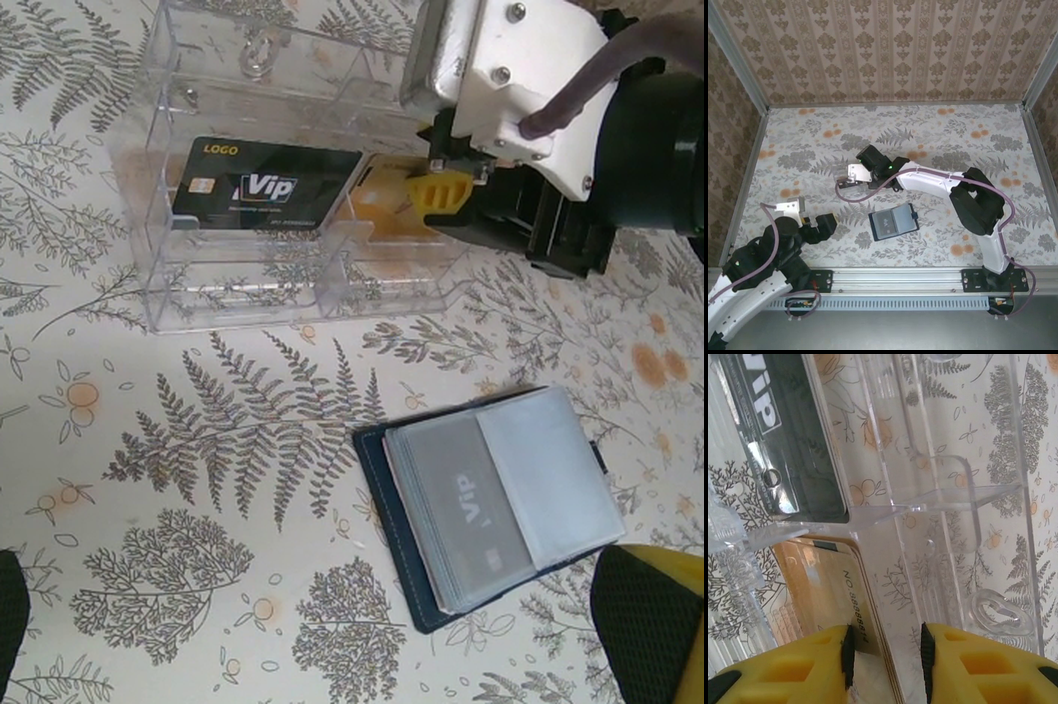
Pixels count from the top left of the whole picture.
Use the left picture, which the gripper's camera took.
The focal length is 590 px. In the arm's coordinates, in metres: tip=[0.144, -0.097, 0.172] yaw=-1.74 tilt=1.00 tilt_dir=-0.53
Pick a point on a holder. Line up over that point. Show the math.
Holder: at (405, 518)
Where the gripper would land: (103, 617)
Gap right in the picture ≈ 0.141 m
Gap up in the picture ≈ 0.047 m
Picture right, in the arm's axes = (cos(yaw), sin(yaw)) = (cos(-1.74), sin(-1.74)) = (-0.168, -0.986)
Picture up, in the arm's axes = (-sin(yaw), cos(yaw)) = (0.986, -0.168)
Move = gap right × picture right + gap up × picture up = 0.141 × (-0.168, -0.986) + 0.047 × (0.986, -0.168) = (0.023, -0.147) m
Target = tip + move = (0.144, -0.097) + (0.023, -0.147) = (0.167, -0.244) m
Length of the move = √(0.023² + (-0.147)²) = 0.149 m
Lined up before moving (within 0.02 m)? 0.149 ≥ 0.02, so no
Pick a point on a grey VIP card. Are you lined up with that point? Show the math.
Grey VIP card: at (458, 498)
Where the gripper would land: (103, 617)
Gap right in the picture ≈ 0.174 m
Gap up in the picture ≈ 0.060 m
Picture right, in the arm's axes = (cos(yaw), sin(yaw)) = (cos(-1.74), sin(-1.74)) = (-0.168, -0.986)
Picture up, in the arm's axes = (-sin(yaw), cos(yaw)) = (0.986, -0.168)
Move = gap right × picture right + gap up × picture up = 0.174 × (-0.168, -0.986) + 0.060 × (0.986, -0.168) = (0.030, -0.182) m
Target = tip + move = (0.144, -0.097) + (0.030, -0.182) = (0.174, -0.279) m
Length of the move = √(0.030² + (-0.182)²) = 0.184 m
Lined up (within 0.02 m)? 0.184 ≥ 0.02, so no
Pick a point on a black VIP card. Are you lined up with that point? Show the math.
Black VIP card: at (265, 190)
Where the gripper would land: (103, 617)
Gap right in the picture ≈ 0.040 m
Gap up in the picture ≈ 0.185 m
Picture right, in the arm's axes = (cos(yaw), sin(yaw)) = (cos(-1.74), sin(-1.74)) = (-0.168, -0.986)
Picture up, in the arm's axes = (-sin(yaw), cos(yaw)) = (0.986, -0.168)
Move = gap right × picture right + gap up × picture up = 0.040 × (-0.168, -0.986) + 0.185 × (0.986, -0.168) = (0.176, -0.071) m
Target = tip + move = (0.144, -0.097) + (0.176, -0.071) = (0.320, -0.168) m
Length of the move = √(0.176² + (-0.071)²) = 0.190 m
Lined up (within 0.02 m)? 0.190 ≥ 0.02, so no
